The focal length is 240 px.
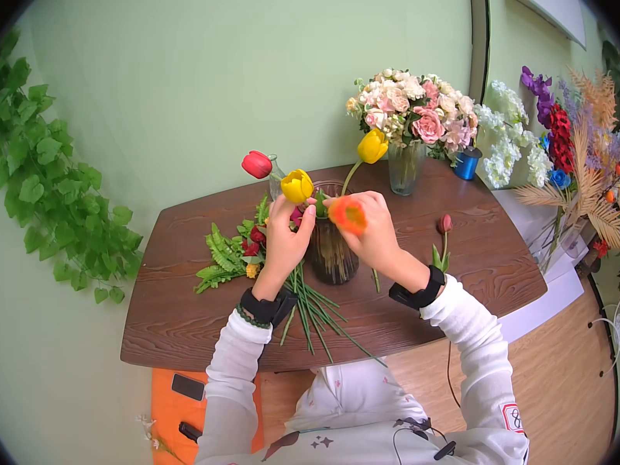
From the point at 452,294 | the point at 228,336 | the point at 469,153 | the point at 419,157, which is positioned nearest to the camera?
the point at 452,294

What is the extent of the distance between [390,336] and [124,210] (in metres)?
0.802

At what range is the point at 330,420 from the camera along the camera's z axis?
407mm

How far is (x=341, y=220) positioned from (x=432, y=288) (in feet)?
0.562

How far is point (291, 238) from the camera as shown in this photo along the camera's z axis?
328mm

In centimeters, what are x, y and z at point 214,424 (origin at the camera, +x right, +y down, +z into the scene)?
(-12.9, 25.8, 22.2)

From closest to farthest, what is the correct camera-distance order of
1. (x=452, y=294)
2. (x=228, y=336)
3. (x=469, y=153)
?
(x=452, y=294)
(x=228, y=336)
(x=469, y=153)

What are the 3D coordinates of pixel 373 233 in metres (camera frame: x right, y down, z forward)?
(0.079, 0.001, 0.291)

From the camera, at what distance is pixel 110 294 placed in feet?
2.019

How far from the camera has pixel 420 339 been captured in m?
0.396

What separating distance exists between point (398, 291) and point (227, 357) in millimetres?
284

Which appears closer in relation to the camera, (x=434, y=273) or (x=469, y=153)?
(x=434, y=273)

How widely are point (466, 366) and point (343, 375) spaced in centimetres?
31.4

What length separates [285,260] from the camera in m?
0.330

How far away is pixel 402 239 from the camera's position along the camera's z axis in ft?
1.801

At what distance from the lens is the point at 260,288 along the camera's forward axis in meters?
0.331

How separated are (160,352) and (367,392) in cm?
51.2

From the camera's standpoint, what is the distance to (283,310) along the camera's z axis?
1.236 ft

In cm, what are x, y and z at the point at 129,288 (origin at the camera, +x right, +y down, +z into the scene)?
(-65.2, 19.4, 66.0)

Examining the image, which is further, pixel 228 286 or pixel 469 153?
pixel 469 153

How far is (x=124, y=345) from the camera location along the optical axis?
0.459 metres

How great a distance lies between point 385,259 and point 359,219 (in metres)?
0.092
